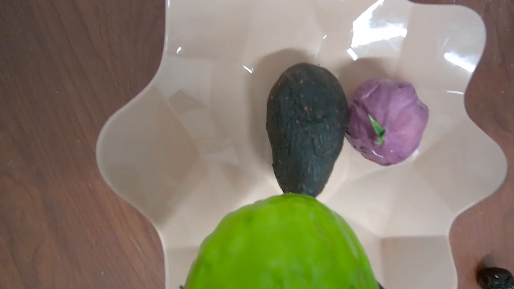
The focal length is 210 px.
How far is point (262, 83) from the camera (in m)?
0.163
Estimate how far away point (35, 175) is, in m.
0.154
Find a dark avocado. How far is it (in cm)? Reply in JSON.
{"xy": [308, 127], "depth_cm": 13.4}
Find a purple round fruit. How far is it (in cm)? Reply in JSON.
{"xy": [391, 121], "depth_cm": 13.7}
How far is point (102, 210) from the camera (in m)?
0.165
